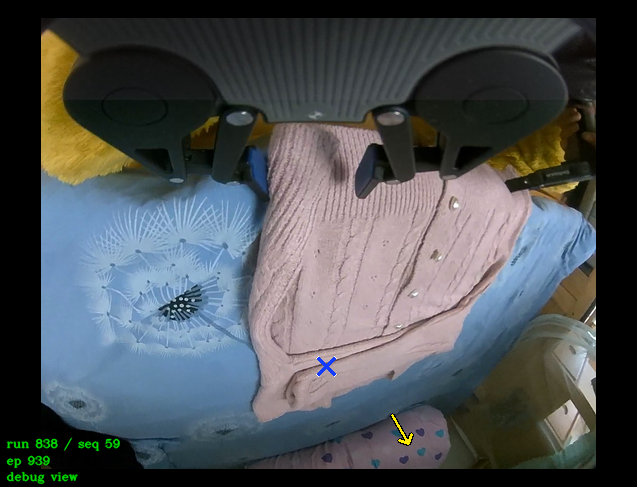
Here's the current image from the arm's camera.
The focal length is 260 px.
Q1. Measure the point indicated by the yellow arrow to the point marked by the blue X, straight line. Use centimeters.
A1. They're about 82.0 cm apart.

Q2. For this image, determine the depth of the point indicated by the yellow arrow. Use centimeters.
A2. Depth: 77.1 cm.

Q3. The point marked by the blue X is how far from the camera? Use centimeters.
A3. Its depth is about 33.6 cm.

